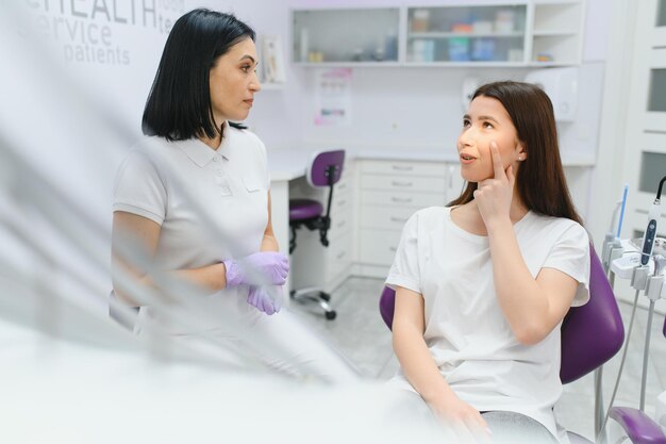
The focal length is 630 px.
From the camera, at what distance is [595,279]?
1321 mm

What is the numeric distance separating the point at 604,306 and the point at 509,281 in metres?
0.28

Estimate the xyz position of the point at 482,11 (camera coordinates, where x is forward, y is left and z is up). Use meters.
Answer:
(4.23, -1.00, 1.42)

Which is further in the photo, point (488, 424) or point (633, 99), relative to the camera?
point (633, 99)

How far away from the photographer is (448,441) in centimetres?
36

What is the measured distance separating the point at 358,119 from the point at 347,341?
6.98 ft

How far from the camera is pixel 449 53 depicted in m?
4.29

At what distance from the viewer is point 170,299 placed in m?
0.29

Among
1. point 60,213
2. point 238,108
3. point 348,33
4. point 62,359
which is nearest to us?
point 60,213

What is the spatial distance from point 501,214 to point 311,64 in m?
3.53

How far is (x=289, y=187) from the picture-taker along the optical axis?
3.81 metres

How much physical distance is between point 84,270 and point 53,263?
0.01 metres

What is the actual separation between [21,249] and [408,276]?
43.7 inches

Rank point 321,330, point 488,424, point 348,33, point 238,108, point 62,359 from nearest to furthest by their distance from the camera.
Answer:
point 62,359 < point 321,330 < point 488,424 < point 238,108 < point 348,33

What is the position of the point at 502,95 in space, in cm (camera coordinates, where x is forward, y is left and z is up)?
(128, -34, 26)

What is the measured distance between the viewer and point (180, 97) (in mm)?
1397

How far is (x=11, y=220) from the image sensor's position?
251 millimetres

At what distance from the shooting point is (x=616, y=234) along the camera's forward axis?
5.44ft

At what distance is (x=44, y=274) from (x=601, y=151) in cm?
420

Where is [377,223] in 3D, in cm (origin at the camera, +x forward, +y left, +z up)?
(425, -30, -1)

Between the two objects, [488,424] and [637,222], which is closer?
[488,424]

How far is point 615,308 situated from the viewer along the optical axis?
1.31 meters

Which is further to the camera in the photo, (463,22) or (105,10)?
(463,22)
